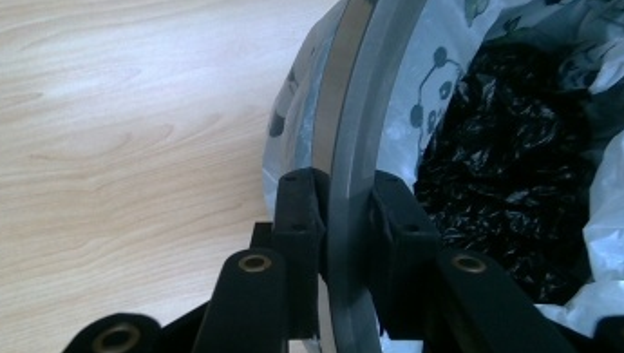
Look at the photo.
### What's the distance from my viewpoint to pixel 237,245?
A. 8.6 cm B. 4.0 cm C. 18.5 cm D. 40.0 cm
D

### From the camera, how far is pixel 185,6?
A. 136.9 cm B. 90.8 cm C. 39.9 cm D. 60.2 cm
C

### Which has the larger distance to the camera, pixel 250,285 or pixel 579,140?
A. pixel 250,285 B. pixel 579,140
B

